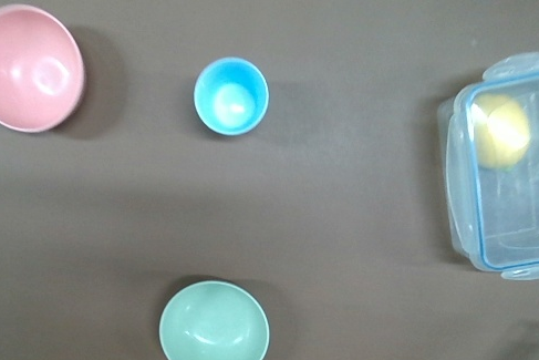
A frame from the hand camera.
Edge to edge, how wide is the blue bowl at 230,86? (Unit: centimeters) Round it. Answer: 8 cm
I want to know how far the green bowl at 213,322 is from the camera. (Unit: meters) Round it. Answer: Looks like 0.57 m.
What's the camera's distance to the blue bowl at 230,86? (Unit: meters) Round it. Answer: Roughly 0.50 m.
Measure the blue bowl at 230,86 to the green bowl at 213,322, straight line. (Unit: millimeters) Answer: Straight line: 298 mm.
